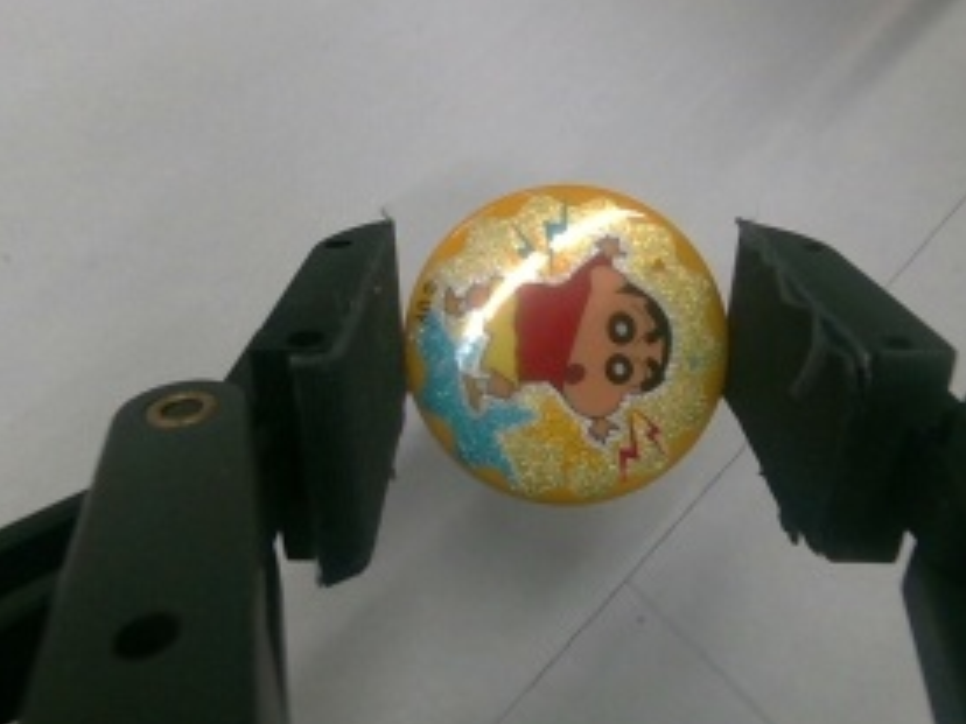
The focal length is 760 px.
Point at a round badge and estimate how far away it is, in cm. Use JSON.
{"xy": [561, 313], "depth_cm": 9.2}
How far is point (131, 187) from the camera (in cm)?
14.6
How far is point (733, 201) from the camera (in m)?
0.155
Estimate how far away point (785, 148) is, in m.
0.159
